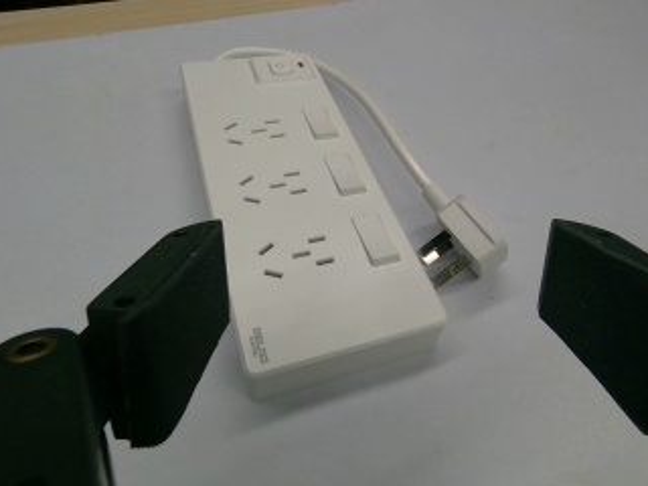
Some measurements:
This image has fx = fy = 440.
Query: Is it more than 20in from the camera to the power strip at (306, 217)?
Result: No.
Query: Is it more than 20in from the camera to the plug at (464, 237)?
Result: No.
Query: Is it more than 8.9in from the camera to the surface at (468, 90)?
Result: Yes.
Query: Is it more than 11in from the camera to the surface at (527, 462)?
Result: No.
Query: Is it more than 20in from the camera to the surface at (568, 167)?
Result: No.
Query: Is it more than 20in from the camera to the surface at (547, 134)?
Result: No.
